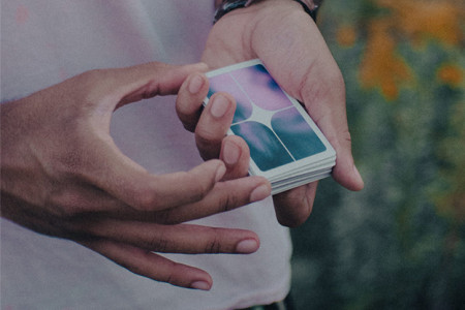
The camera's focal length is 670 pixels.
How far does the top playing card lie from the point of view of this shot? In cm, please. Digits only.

43.4

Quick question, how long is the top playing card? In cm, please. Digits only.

8.2

